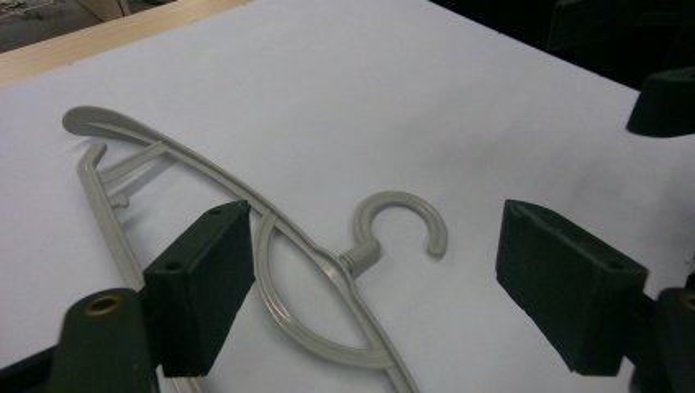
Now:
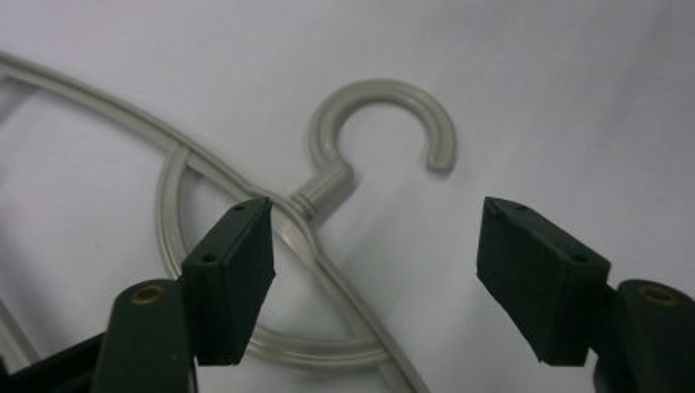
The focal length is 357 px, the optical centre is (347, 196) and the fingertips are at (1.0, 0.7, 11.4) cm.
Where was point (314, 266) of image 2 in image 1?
[351, 302]
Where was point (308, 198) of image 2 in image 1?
[352, 258]
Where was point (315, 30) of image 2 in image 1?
[362, 153]
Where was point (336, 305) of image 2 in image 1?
[363, 328]
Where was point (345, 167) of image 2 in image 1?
[375, 243]
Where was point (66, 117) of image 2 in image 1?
[193, 181]
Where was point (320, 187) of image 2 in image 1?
[359, 253]
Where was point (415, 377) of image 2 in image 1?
[411, 380]
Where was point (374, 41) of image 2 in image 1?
[400, 167]
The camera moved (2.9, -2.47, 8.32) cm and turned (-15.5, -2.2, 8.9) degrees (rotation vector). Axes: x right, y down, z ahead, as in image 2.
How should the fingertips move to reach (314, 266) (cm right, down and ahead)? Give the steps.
In image 1: (351, 302)
Lens distortion: small
Without the rotation = (351, 302) rotated by (15.5, 2.2, -8.9) degrees = (373, 200)
Disparity in y = 200 − 266 = -66 px
Pixels from centre = 200 − 196 = 4 px
Depth = (focal length × move down − pixels from centre × move ahead) ÷ disparity = (357 × (-2.47) − 4 × 8.32) ÷ (-66) = (-881.79 − 33.28) ÷ (-66) = -915.07 ÷ (-66) = 13.9 cm
Right of the camera = (x − centre x) × depth ÷ focal length = (314 − 347) × 13.9 ÷ 357 = -1.3 cm
Down from the camera = (y − centre y) × depth ÷ focal length = (266 − 196) × 13.9 ÷ 357 = 2.7 cm
Offset = (right, down, depth) − fingertips = (-1.3, 2.7, 13.9) − (1.0, 0.7, 11.4) = (-2.3, 2.0, 2.5) cm
Between the fingers? no
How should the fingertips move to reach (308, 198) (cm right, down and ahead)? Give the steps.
In image 1: (352, 258)
Lens distortion: small
Without the rotation = (352, 258) rotated by (15.5, 2.2, -8.9) degrees = (368, 159)
Disparity in x = 368 − 308 = 60 px
Pixels from centre = 368 − 347 = 21 px
Depth = (focal length × move right − pixels from centre × move ahead) ÷ disparity = (357 × 2.9 − 21 × 8.32) ÷ 60 = (1035.3 − 174.72) ÷ 60 = 860.58 ÷ 60 = 14.3 cm
Right of the camera = (x − centre x) × depth ÷ focal length = (308 − 347) × 14.3 ÷ 357 = -1.6 cm
Down from the camera = (y − centre y) × depth ÷ focal length = (198 − 196) × 14.3 ÷ 357 = 0.1 cm
Offset = (right, down, depth) − fingertips = (-1.6, 0.1, 14.3) − (1.0, 0.7, 11.4) = (-2.6, -0.6, 2.9) cm
Between the fingers? no
